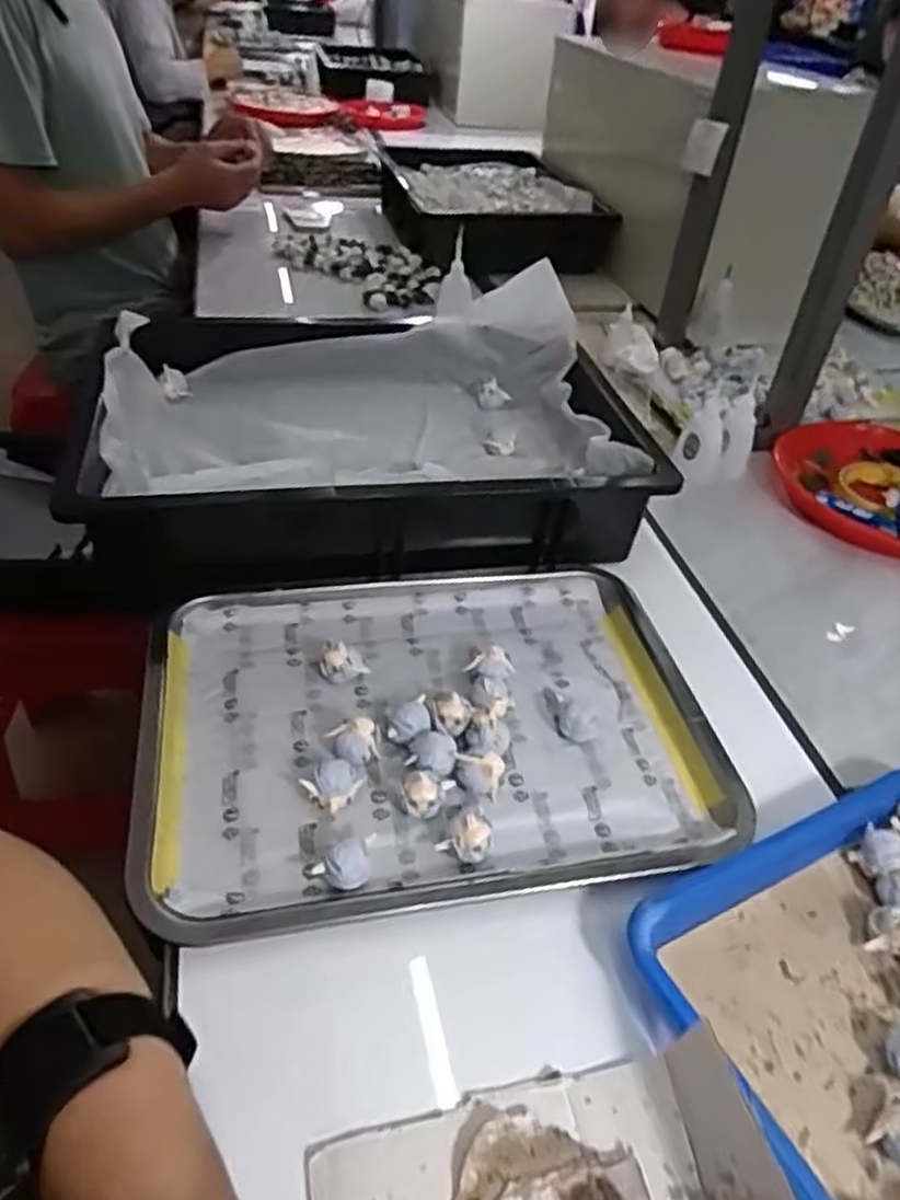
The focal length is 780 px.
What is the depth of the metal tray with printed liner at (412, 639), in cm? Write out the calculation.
Edge pixels: (127, 903), (753, 802)
Real span ≈ 41.2 cm
Apparent span = sqrt((753 - 127)^2 + (903 - 802)^2) = 634 px
Distance = focal length * real span / apparent span = 780 * 41.2 / 634 = 50.7 cm
